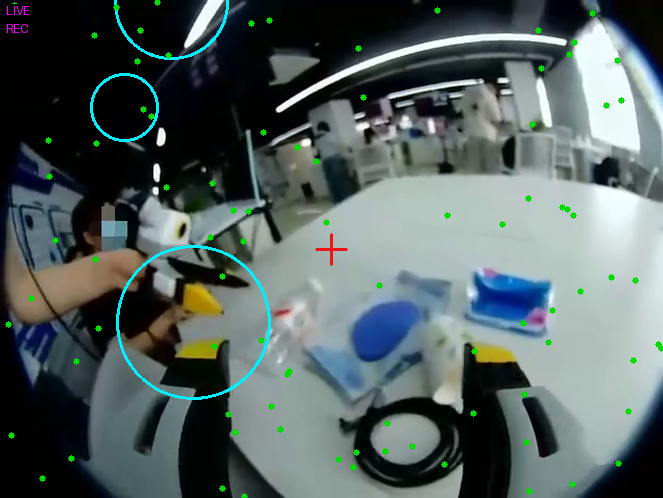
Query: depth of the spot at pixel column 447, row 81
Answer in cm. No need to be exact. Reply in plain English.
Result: Close to 339 cm.
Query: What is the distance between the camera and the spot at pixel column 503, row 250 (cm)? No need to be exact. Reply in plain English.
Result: About 35 cm.
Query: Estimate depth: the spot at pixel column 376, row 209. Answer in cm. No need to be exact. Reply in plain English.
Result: About 75 cm.
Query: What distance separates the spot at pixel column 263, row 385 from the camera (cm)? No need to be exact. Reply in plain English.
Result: 25 cm from the camera.
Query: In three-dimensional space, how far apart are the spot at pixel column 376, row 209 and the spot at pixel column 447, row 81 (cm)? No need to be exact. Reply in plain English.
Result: Approximately 491 cm.
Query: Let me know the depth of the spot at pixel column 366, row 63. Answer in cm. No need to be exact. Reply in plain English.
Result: The depth is 291 cm.
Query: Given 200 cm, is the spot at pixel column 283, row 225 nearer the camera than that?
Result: nope
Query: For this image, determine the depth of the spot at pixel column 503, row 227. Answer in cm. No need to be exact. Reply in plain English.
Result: I'd say 42 cm.
